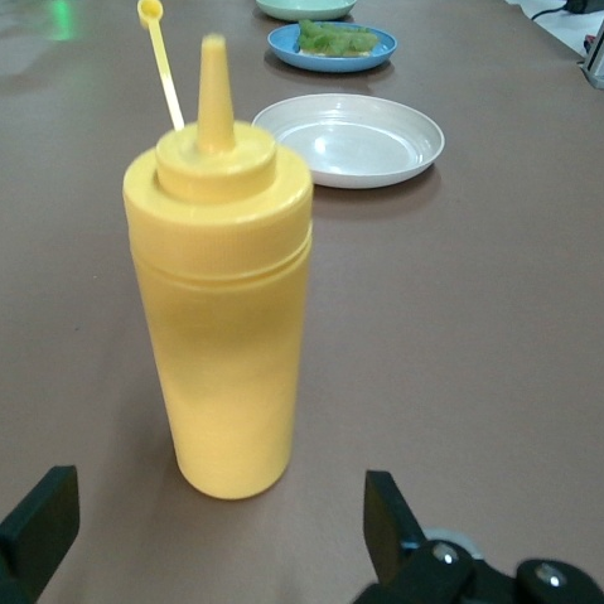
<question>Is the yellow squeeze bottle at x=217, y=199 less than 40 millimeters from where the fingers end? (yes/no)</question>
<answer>no</answer>
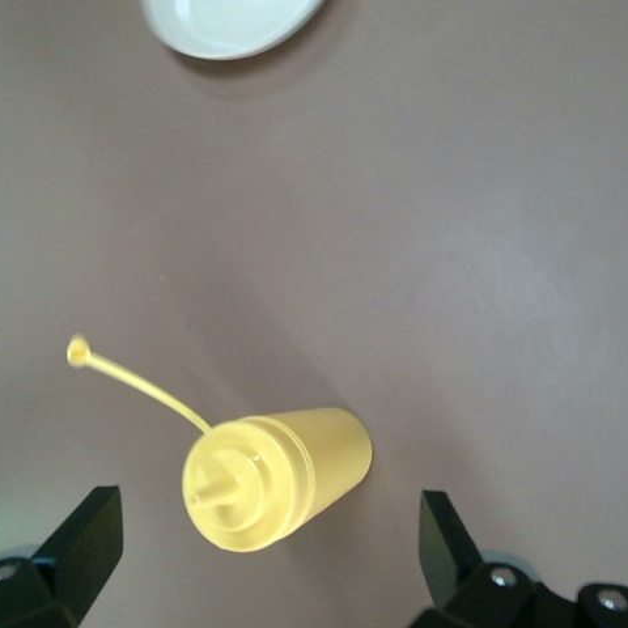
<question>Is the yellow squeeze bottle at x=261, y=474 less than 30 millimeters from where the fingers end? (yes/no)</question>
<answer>no</answer>
